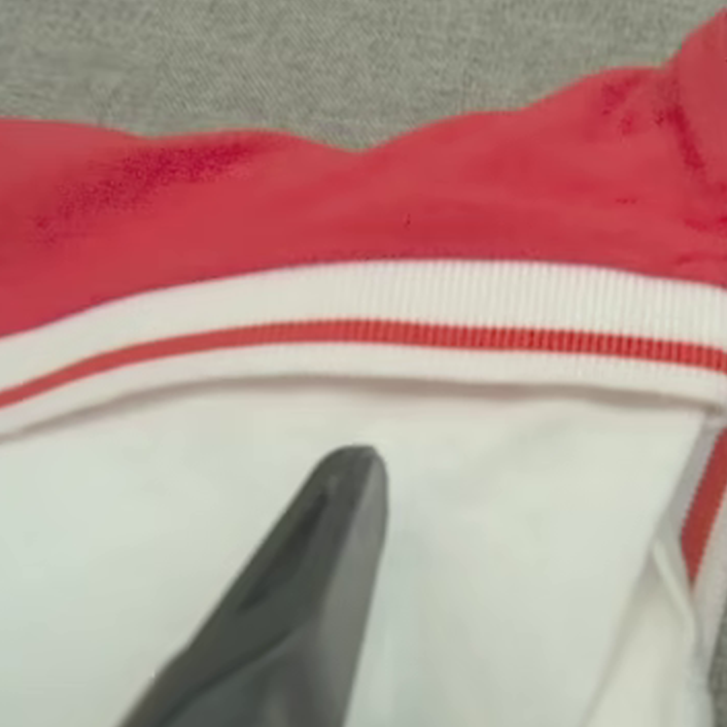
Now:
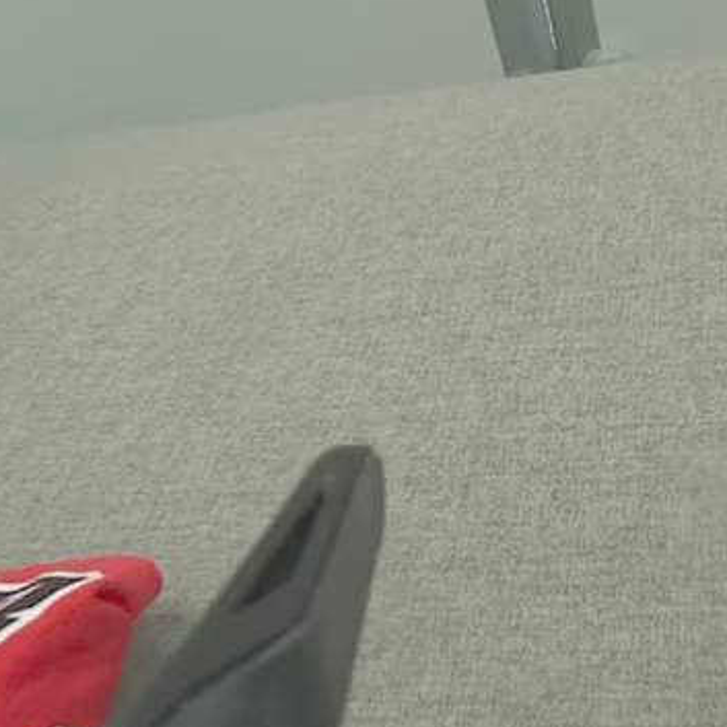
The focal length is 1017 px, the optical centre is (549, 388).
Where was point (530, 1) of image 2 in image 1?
out of view
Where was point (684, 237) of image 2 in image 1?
out of view
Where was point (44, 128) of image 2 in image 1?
out of view
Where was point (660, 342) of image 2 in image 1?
out of view
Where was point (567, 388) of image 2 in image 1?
out of view
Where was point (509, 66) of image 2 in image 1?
out of view
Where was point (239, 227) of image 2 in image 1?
out of view
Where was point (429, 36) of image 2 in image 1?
out of view
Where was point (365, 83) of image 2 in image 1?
out of view
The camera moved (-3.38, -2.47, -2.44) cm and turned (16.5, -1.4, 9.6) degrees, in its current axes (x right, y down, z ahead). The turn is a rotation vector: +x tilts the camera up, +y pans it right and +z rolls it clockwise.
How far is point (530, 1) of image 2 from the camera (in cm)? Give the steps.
Same point in image 1: out of view, so can't triangulate
Depth by eye ≈ 70.5 cm
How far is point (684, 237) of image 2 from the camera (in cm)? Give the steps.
Same point in image 1: out of view, so can't triangulate
Depth by eye ≈ 28.0 cm
